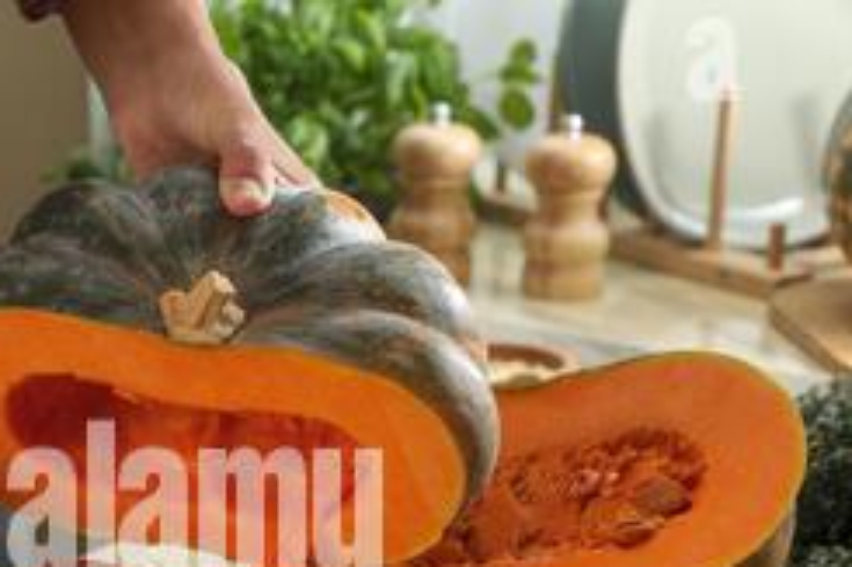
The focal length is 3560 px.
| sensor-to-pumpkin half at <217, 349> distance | 137 cm |
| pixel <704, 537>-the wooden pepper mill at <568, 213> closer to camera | pixel <704, 537> |
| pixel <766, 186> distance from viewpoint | 266 cm |
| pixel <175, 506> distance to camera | 142 cm |
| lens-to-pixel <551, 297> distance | 258 cm |
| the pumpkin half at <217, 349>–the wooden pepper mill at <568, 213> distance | 122 cm |
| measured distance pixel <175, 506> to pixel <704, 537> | 22 cm |
